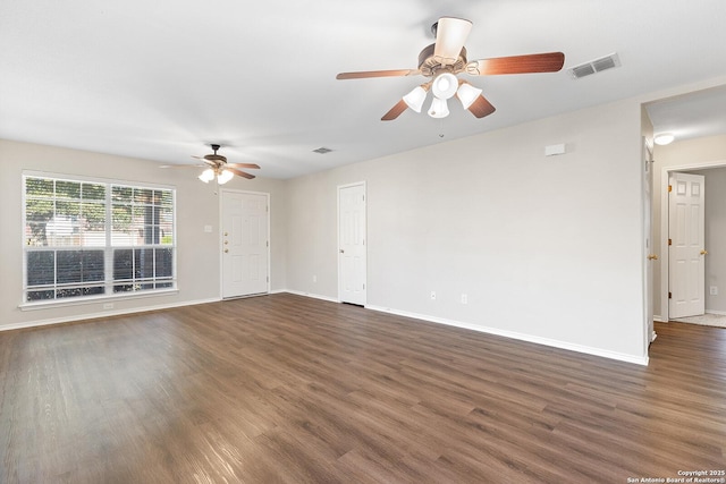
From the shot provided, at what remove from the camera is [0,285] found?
13.9 ft

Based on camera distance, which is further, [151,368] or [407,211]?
[407,211]

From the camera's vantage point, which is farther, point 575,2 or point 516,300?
point 516,300

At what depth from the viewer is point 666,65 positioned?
2.45 metres

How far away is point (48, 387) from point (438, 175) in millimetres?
4702

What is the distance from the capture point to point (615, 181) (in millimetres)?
3119

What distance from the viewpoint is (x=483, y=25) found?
6.55 feet

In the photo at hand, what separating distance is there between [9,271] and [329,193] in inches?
189

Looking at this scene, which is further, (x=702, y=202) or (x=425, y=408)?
(x=702, y=202)

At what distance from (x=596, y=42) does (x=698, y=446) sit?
2605 mm

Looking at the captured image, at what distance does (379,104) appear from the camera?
124 inches

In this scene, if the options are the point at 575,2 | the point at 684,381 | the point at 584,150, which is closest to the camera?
the point at 575,2

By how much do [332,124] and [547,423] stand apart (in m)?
3.43

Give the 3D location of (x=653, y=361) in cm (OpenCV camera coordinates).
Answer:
(284, 116, 307)

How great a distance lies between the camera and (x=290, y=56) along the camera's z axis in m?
2.33

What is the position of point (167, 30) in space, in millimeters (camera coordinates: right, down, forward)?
(-1265, -1372, 2035)

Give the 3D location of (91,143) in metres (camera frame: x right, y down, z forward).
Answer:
(-3.83, -1.39, 4.43)

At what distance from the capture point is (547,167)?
11.6 feet

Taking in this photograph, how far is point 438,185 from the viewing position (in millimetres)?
4539

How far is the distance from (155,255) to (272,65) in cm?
456

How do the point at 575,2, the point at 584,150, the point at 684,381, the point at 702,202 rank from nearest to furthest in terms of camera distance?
the point at 575,2 < the point at 684,381 < the point at 584,150 < the point at 702,202

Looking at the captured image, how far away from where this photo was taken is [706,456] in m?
1.74

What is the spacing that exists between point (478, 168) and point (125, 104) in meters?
4.01
